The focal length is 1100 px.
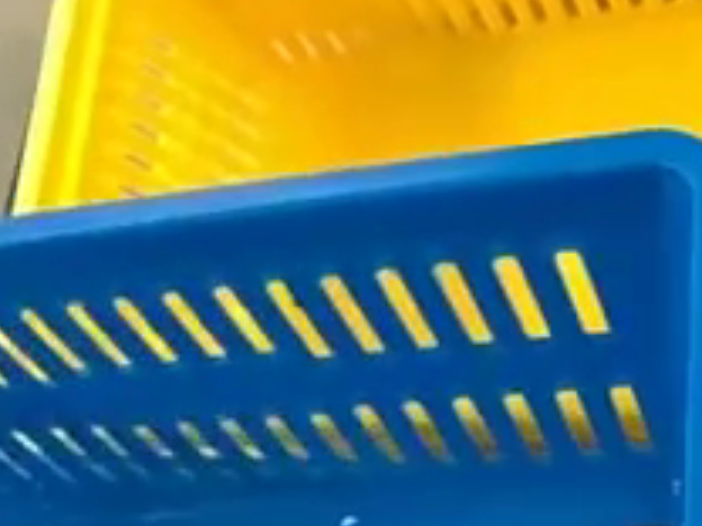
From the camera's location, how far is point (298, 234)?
130 mm

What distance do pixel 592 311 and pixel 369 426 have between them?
0.04m

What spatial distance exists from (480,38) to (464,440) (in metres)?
0.14

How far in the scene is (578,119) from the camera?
250 mm

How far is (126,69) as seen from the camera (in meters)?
0.25

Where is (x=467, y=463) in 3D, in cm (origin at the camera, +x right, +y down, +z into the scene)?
(1.7, 2.9, 15.6)

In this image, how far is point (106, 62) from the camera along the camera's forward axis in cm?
24.8

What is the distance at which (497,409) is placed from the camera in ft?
0.48

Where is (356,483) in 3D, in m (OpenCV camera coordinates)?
(0.001, 0.033, 0.166)

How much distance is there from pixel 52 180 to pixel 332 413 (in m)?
0.11

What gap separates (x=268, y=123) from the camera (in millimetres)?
281

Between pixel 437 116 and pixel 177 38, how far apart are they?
61mm

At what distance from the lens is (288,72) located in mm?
287

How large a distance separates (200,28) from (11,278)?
139mm

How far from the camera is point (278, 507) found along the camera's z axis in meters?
0.17

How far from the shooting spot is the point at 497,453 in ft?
0.50

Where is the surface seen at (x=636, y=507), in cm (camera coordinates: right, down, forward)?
(4.0, 3.4, 14.7)
